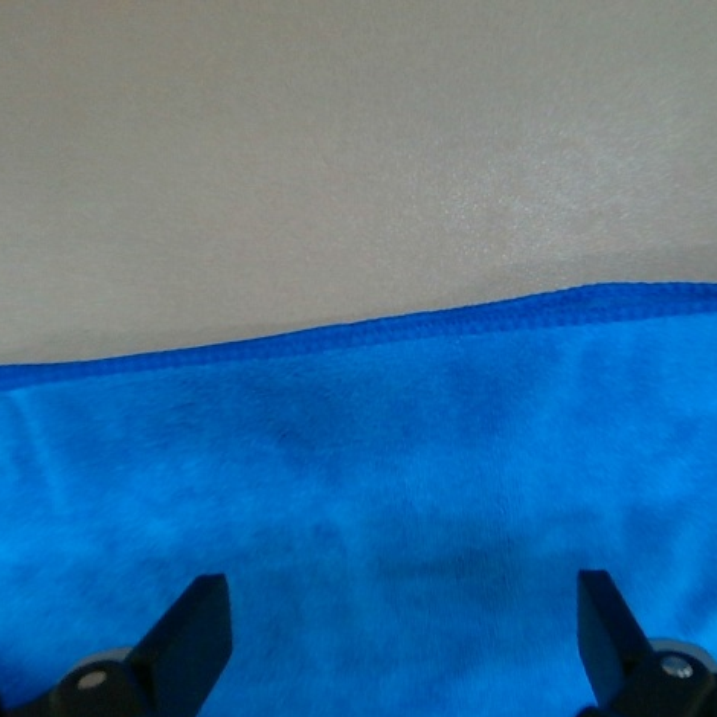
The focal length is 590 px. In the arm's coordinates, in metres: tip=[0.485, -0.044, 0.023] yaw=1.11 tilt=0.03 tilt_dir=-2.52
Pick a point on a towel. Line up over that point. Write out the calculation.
Towel: pixel (400, 487)
Going straight down, the gripper lands at: (410, 549)
Offset right in the picture ≈ -0.002 m
Offset up in the picture ≈ 0.020 m
Picture right, in the arm's axes = (cos(yaw), sin(yaw)) = (cos(1.11), sin(1.11)) = (0.445, 0.896)
Picture up, in the arm's axes = (-sin(yaw), cos(yaw)) = (-0.896, 0.445)
Move = offset right × picture right + offset up × picture up = -0.002 × (0.445, 0.896) + 0.020 × (-0.896, 0.445) = (-0.019, 0.007) m
Target = tip + move = (0.485, -0.044) + (-0.019, 0.007) = (0.466, -0.037) m
Distance to move = √((-0.019)² + 0.007²) = 0.02025 m
Lined up to begin with (within 0.02 m)? 0.02025 ≥ 0.02, so no
